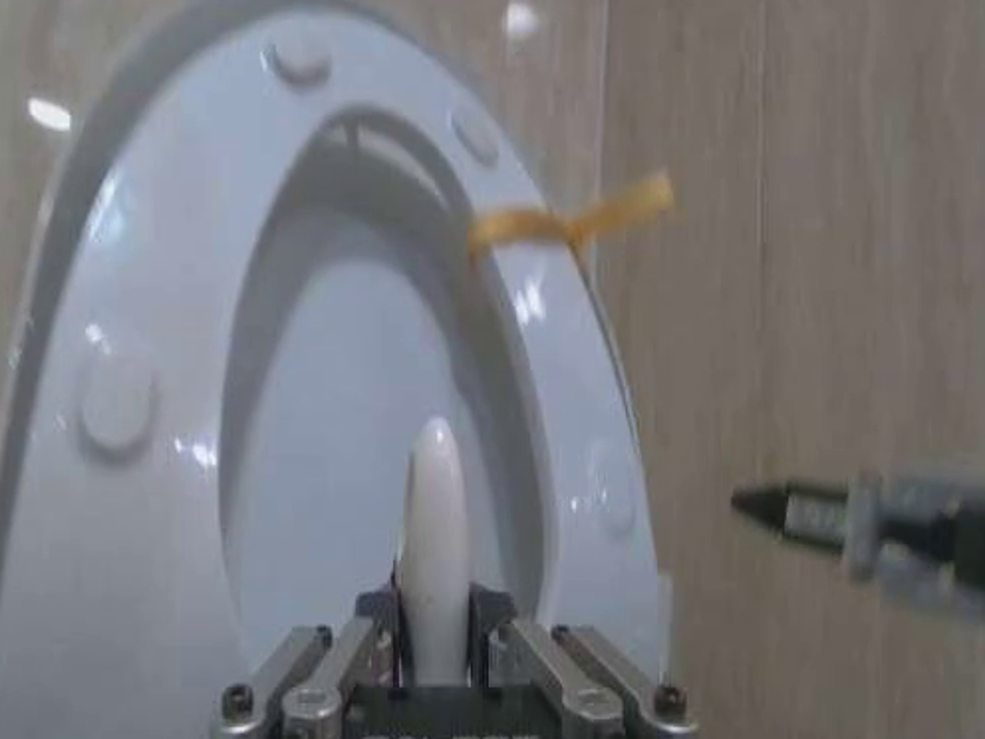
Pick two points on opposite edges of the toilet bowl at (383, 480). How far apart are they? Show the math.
Real span ≈ 36.0 cm
Endpoints: (6, 409), (649, 530)
Span in the image = √((649 - 6)² + (530 - 409)²) = 654 px
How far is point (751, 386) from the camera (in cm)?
72.5
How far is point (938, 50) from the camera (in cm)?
59.5
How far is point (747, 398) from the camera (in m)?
0.726
